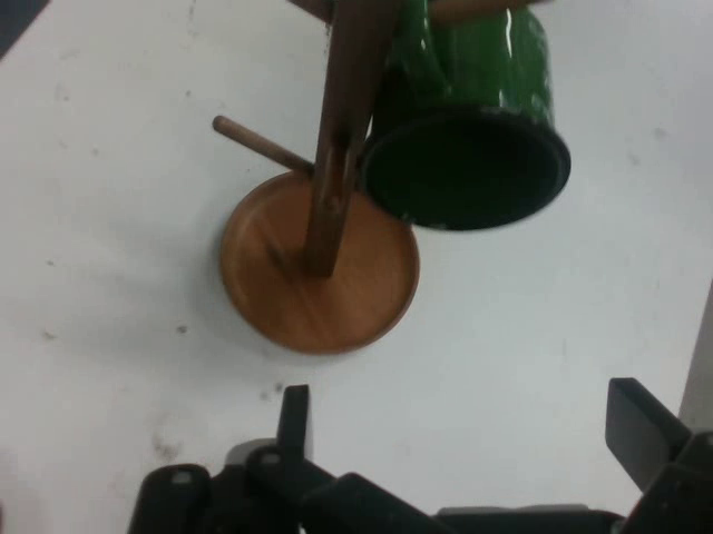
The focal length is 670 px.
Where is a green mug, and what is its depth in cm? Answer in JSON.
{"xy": [468, 134], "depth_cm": 33.3}
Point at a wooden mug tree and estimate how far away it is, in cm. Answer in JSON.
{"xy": [340, 145], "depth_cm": 32.0}
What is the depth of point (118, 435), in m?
0.46
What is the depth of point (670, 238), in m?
0.57
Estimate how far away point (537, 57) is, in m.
0.29
